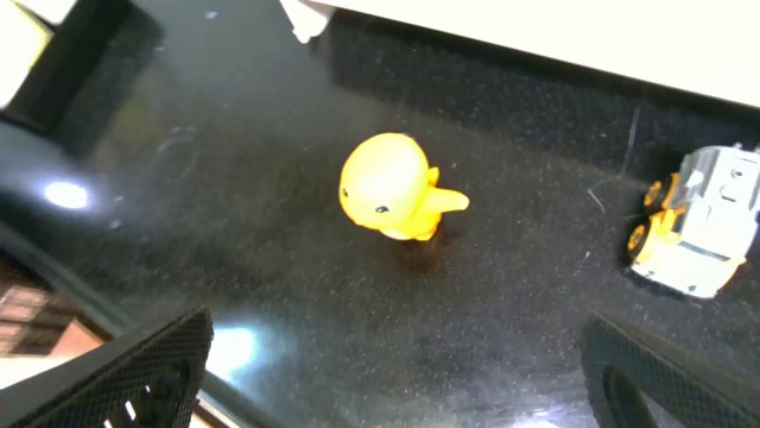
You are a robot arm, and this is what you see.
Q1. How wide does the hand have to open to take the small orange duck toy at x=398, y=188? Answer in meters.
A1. approx. 0.065 meters

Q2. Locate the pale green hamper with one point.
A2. can't see any pale green hamper

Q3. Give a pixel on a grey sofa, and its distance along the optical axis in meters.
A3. no grey sofa visible

